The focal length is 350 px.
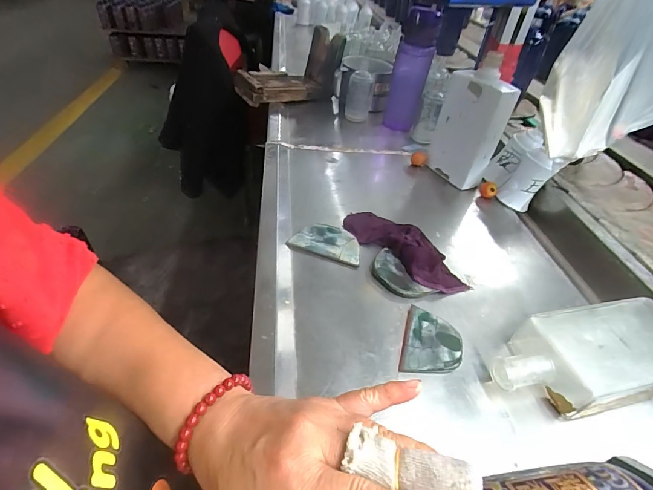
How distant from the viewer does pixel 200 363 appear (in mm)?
258

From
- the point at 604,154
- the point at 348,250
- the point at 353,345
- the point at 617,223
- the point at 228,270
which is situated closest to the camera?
the point at 353,345

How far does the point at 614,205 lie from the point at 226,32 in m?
1.334

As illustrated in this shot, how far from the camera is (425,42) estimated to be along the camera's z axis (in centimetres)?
71.5

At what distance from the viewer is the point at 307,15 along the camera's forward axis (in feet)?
5.101

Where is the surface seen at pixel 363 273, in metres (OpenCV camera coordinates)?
(0.046, 0.036, 0.448)

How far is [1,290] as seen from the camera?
0.205m

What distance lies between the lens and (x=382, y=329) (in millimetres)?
389

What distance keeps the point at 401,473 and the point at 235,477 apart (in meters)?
0.086

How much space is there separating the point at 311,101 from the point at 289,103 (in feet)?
0.196

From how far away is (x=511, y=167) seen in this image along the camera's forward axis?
0.640 metres

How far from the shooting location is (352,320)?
15.46 inches

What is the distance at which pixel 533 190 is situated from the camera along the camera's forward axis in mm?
599

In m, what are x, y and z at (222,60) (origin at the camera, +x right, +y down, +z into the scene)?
(-0.329, -0.584, 1.123)

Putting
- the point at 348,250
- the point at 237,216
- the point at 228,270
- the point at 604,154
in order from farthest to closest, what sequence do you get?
the point at 237,216, the point at 228,270, the point at 604,154, the point at 348,250

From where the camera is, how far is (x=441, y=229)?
0.653m

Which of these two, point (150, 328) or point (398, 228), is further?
point (398, 228)

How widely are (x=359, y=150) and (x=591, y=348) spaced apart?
0.506 metres

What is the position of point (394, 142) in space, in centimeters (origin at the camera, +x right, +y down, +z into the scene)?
(14.7, -22.1, 76.3)

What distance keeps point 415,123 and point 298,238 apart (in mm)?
496

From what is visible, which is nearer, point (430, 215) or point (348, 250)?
point (348, 250)

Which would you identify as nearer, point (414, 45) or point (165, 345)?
point (165, 345)

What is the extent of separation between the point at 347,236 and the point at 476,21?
201.5cm
